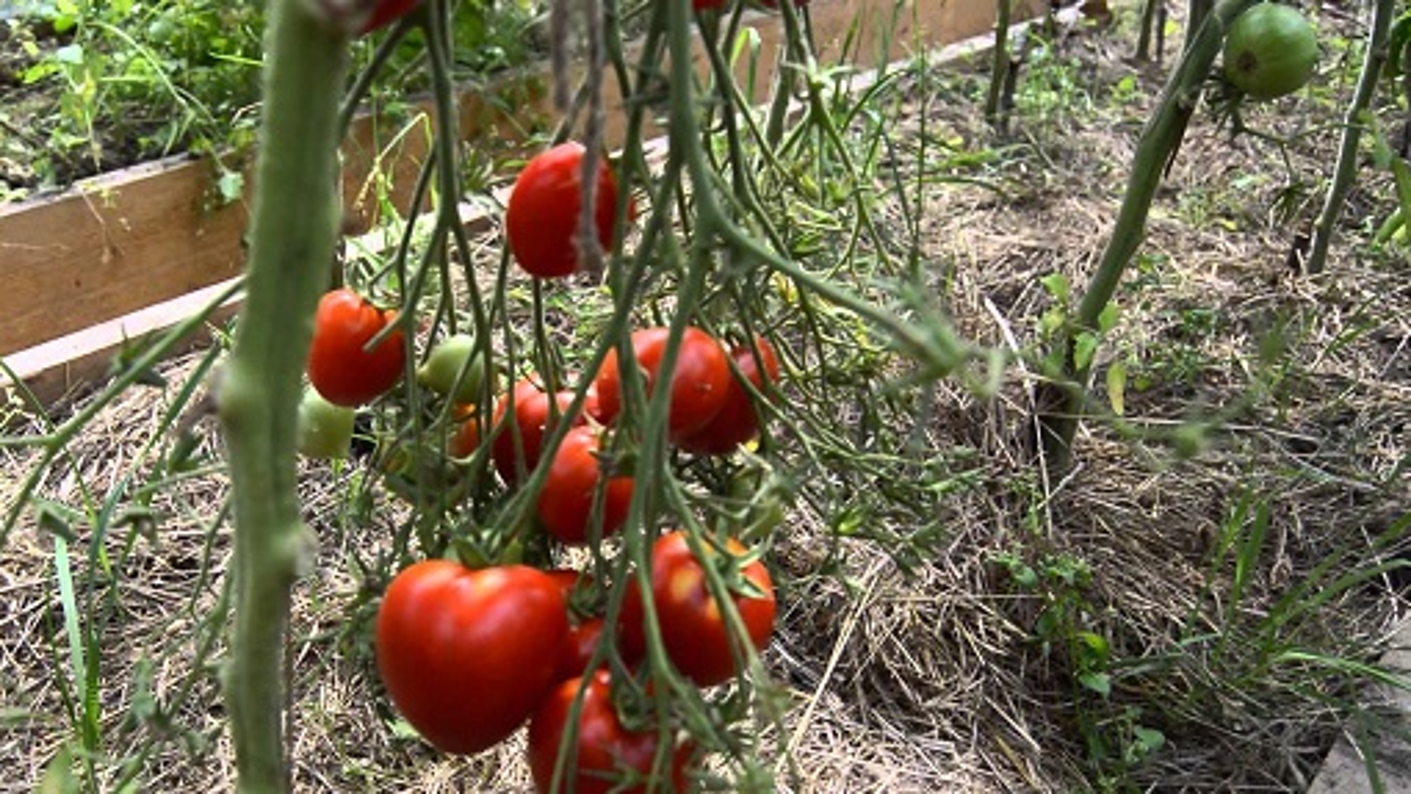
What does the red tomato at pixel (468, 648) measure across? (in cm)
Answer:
7.2
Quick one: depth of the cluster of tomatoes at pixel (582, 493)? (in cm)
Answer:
76.7
